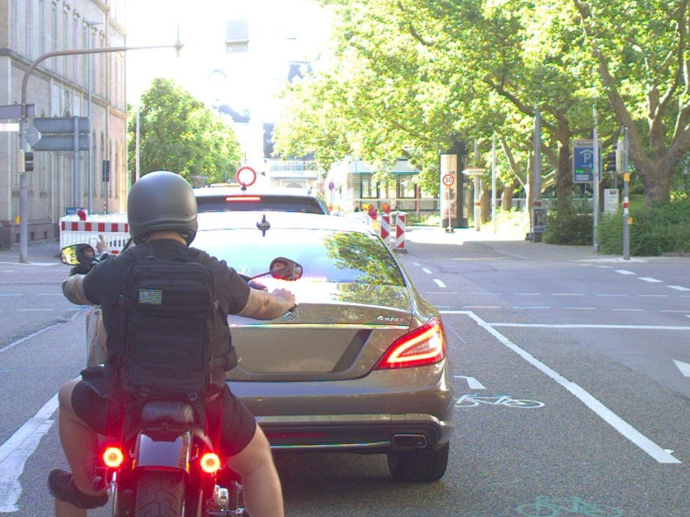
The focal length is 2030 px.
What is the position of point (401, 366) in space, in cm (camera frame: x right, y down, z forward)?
(27, 51, 977)

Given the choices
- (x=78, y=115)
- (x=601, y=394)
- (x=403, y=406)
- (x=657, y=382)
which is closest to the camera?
(x=403, y=406)

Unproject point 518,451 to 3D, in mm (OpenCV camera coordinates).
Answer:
(1053, 1162, 12341)

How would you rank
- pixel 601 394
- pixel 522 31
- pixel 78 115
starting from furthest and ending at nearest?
pixel 522 31 → pixel 78 115 → pixel 601 394

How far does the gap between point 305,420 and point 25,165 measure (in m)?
52.0

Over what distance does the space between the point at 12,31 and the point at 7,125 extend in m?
8.92

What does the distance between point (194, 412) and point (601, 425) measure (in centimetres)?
711

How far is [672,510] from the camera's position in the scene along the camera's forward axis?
10025mm

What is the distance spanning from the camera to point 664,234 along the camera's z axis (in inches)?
2172

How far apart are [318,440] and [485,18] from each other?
6061 centimetres

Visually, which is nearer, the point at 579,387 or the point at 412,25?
the point at 579,387

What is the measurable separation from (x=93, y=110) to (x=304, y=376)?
68599 millimetres

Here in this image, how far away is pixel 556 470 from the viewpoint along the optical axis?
11.5m

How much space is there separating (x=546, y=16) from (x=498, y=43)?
1175 centimetres

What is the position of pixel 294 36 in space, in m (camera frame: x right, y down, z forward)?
(-1.30, -5.62, 51.65)

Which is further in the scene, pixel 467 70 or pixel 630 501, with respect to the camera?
pixel 467 70

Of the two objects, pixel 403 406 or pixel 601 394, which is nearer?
pixel 403 406

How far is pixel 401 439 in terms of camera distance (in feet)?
31.7

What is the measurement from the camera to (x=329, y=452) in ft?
31.7

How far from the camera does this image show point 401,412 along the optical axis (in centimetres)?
970

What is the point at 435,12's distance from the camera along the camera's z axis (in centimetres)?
7479

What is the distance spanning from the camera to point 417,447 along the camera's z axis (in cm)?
980

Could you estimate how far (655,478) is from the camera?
11.2m
